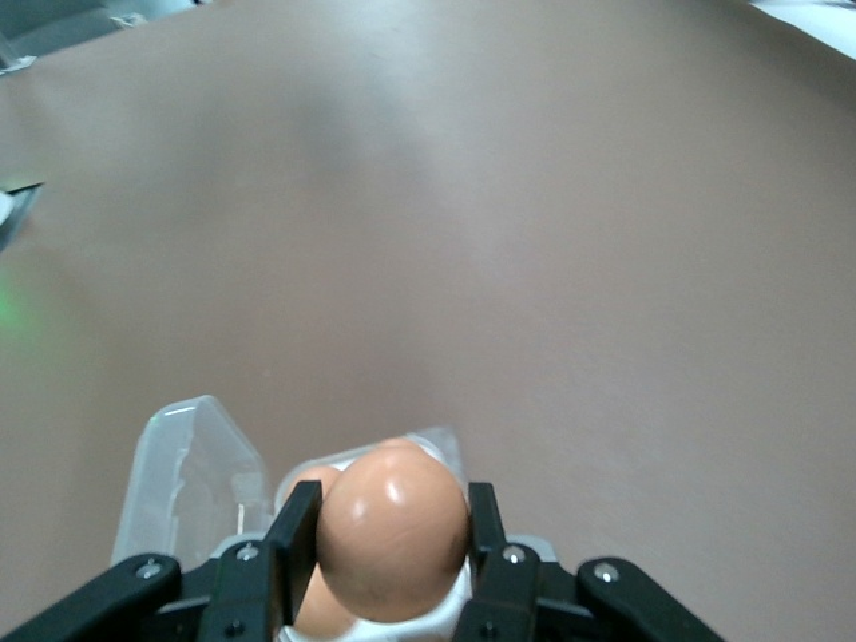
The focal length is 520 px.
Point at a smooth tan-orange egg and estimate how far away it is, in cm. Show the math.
Location: (393, 520)
Endpoints: (317, 535), (467, 535)
Size in the image = 467 − 317 = 150 px
Physical size ≈ 3.8 cm
Distance = focal length × physical size ÷ size in the image = 520 × 3.8 ÷ 150 = 13.2 cm
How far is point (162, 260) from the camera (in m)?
0.534
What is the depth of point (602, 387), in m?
0.336
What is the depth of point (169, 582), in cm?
10.6
